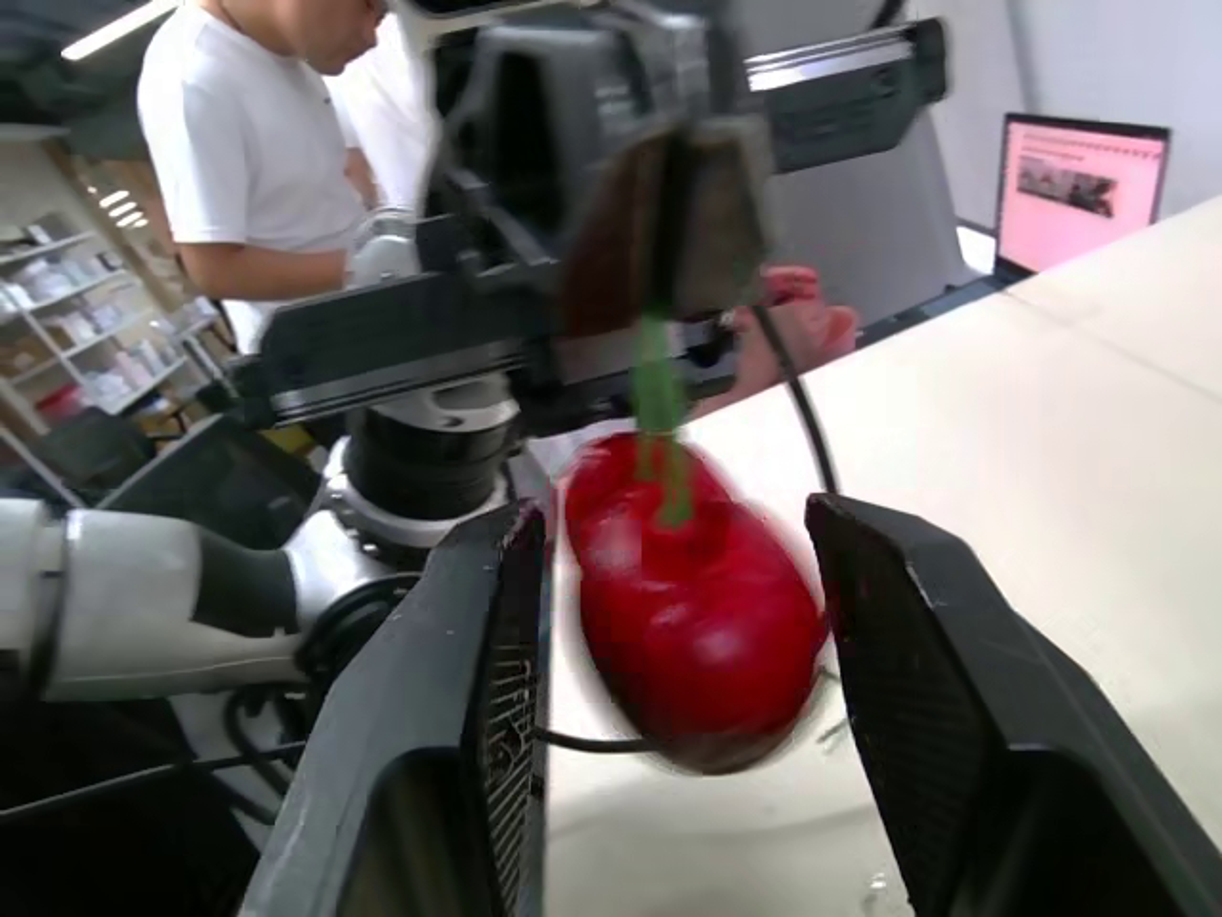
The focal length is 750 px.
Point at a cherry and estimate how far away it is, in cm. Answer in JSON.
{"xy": [692, 608], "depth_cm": 7.9}
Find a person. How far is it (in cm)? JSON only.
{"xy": [251, 172], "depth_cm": 93.2}
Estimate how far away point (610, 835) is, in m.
0.326
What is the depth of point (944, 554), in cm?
7.1
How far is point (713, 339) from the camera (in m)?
0.116
